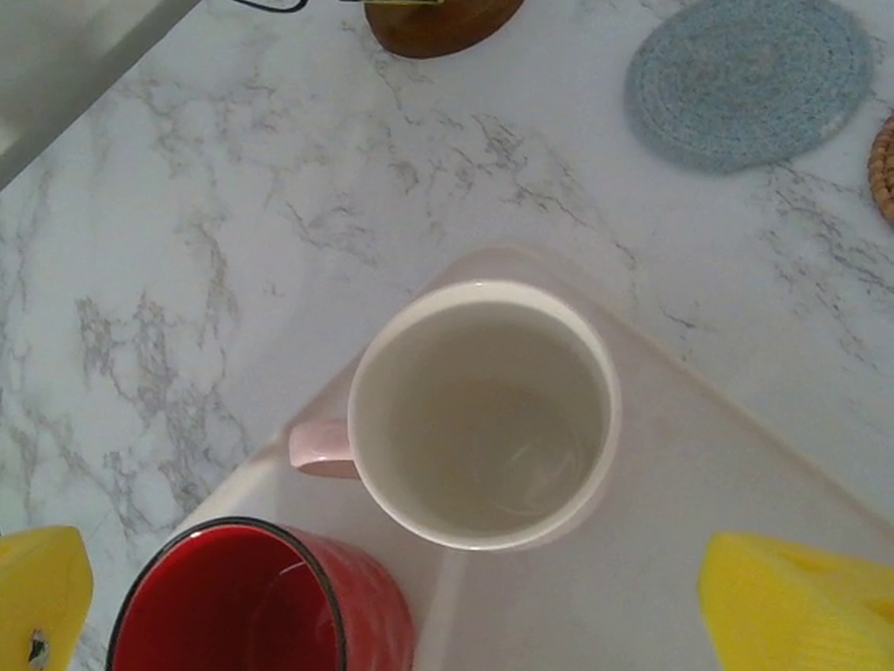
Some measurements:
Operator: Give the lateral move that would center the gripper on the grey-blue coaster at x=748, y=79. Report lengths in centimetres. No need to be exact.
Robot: 17 right
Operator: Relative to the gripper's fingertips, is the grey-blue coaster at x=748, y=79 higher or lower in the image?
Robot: Higher.
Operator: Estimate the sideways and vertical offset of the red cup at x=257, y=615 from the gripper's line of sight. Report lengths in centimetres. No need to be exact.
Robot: 6 left, 16 down
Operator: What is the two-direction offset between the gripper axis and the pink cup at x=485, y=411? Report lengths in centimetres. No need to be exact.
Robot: 4 right, 8 down
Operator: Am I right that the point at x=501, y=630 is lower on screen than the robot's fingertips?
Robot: Yes.
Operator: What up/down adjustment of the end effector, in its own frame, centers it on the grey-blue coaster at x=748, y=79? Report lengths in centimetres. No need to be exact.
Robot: 5 up
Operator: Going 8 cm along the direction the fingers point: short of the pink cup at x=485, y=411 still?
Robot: Yes.
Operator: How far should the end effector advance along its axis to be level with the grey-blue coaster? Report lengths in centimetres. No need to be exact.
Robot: 25
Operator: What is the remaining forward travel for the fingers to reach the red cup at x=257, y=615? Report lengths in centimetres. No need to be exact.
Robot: 12
